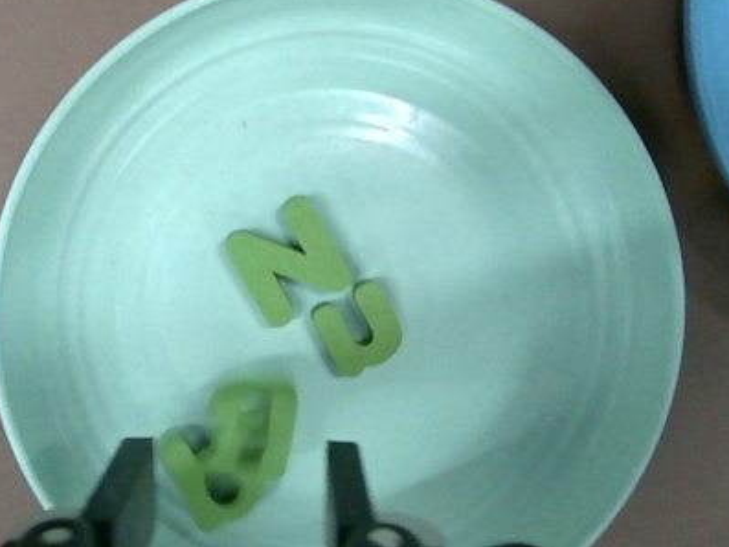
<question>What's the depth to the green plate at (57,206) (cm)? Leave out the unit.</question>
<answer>19.1</answer>
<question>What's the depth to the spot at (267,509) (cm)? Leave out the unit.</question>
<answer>22.2</answer>
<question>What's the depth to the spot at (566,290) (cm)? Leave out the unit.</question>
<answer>22.9</answer>
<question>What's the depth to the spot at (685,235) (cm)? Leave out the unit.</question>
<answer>24.5</answer>
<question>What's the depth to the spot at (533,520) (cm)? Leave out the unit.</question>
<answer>23.0</answer>
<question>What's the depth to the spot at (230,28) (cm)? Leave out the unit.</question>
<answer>19.3</answer>
